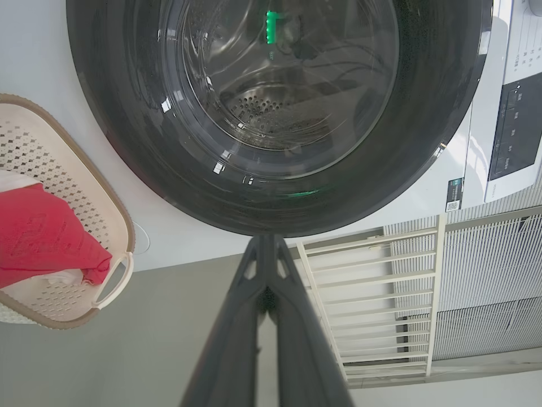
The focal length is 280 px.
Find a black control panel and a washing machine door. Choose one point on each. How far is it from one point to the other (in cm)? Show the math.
Black control panel: at (519, 118), depth ≈ 39.2 cm
Washing machine door: at (130, 141), depth ≈ 39.6 cm
Offset across the image ≈ 57.2 cm
Depth offset = 39.6 - 39.2 = 0.4 cm
Total distance = sqrt(offset across the image^2 + depth offset^2) = sqrt(57.2^2 + 0.4^2) = 57.2 cm
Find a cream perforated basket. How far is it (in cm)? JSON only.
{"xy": [57, 169], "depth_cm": 45.2}
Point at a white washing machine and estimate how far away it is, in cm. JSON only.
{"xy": [17, 51], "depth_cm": 36.6}
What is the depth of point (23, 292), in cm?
40.6
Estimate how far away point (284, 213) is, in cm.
45.8
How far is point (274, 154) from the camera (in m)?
0.464
